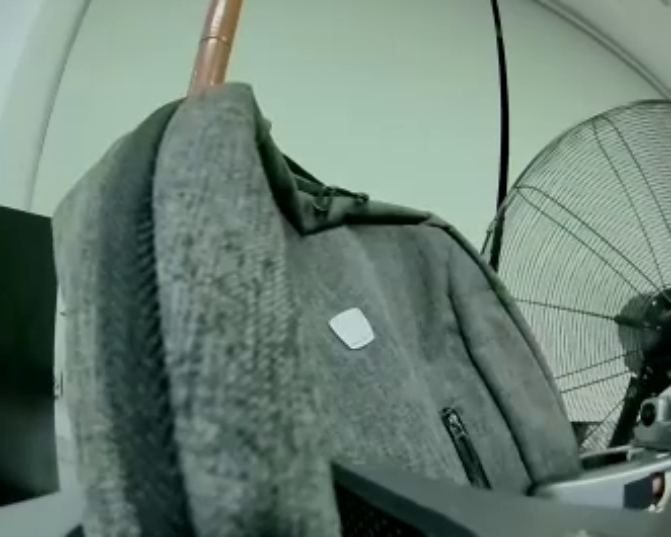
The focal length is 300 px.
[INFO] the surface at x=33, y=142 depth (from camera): 76 cm
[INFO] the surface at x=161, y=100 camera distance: 91 cm
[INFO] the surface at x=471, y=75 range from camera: 114 cm
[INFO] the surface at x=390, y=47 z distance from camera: 108 cm
